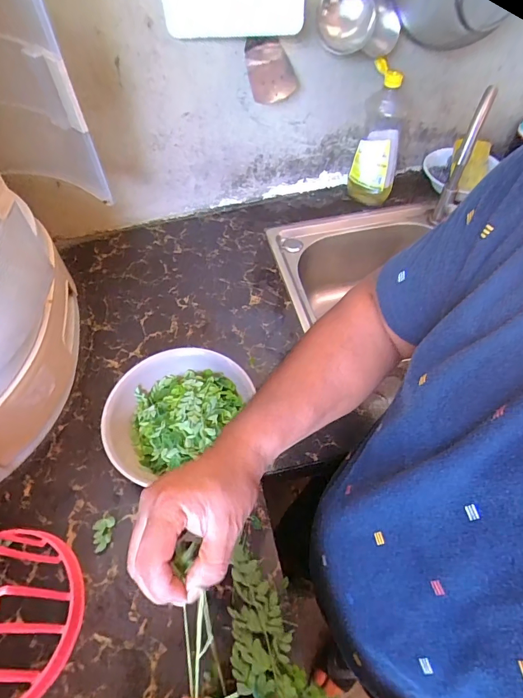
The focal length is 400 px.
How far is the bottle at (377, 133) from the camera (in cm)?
79.6
